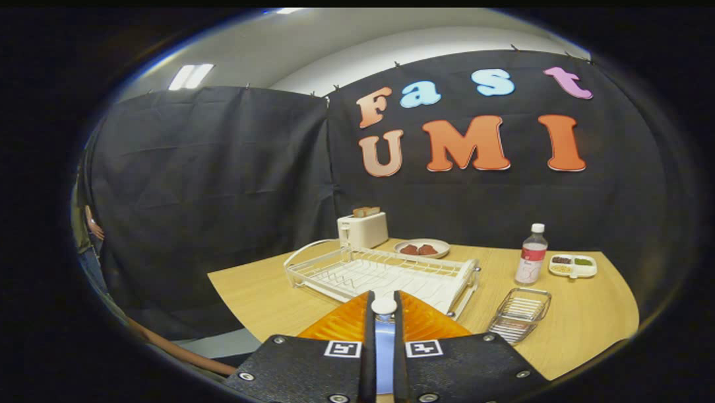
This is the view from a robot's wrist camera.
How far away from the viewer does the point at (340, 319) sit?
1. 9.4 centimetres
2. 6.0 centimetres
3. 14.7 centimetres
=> 1. 9.4 centimetres
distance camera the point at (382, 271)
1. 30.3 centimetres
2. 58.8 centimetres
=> 2. 58.8 centimetres
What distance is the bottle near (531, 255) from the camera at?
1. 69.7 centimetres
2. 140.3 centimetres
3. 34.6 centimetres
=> 3. 34.6 centimetres
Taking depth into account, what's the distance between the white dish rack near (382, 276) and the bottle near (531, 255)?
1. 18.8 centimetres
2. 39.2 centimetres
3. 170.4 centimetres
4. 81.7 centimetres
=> 2. 39.2 centimetres
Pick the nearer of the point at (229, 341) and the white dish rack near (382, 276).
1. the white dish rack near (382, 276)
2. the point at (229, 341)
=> 1. the white dish rack near (382, 276)
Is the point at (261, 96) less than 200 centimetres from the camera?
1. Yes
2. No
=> 1. Yes
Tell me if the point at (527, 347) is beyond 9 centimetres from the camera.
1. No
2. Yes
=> 2. Yes
